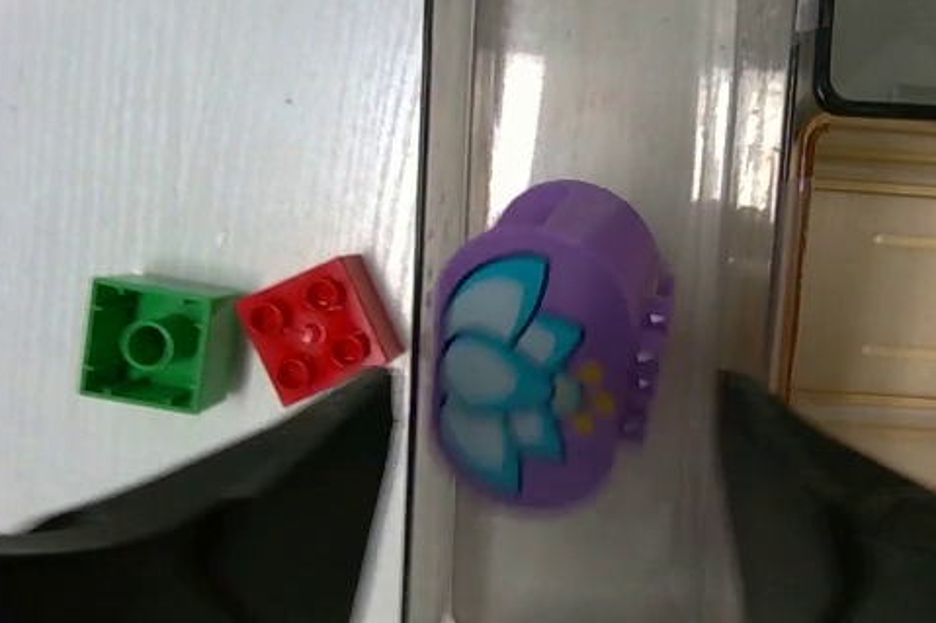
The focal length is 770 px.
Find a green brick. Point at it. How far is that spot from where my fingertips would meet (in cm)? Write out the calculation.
Where the fingertips would meet: at (553, 388), depth ~ 14.9 cm
Green brick: at (163, 338), depth ~ 20.9 cm
Ahead = object depth - fingertip depth = 20.9 - 14.9 = 6.0 cm
Right of the fingertips ~ -10.9 cm
Down from the fingertips ~ -0.7 cm
Distance = sqrt(ahead**2 + right**2 + down**2) = sqrt(6.0**2 + (-10.9)**2 + (-0.7)**2) = 12.5 cm
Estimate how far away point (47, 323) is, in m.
0.22
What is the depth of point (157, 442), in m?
0.23
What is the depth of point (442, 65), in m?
0.21
